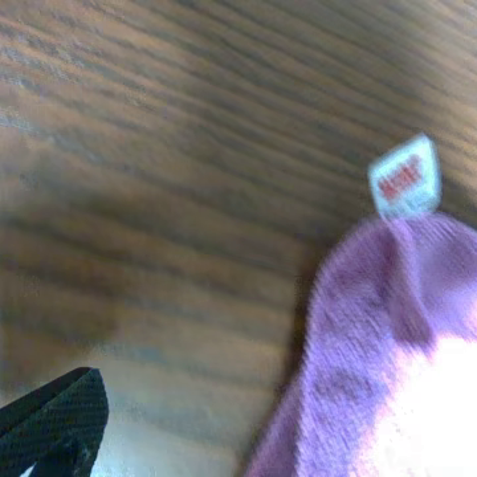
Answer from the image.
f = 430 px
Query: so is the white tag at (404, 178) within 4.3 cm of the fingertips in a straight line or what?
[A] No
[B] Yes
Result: A
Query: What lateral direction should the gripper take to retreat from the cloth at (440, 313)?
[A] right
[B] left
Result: B
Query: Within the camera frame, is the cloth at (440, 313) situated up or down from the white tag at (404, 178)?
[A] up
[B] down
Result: B
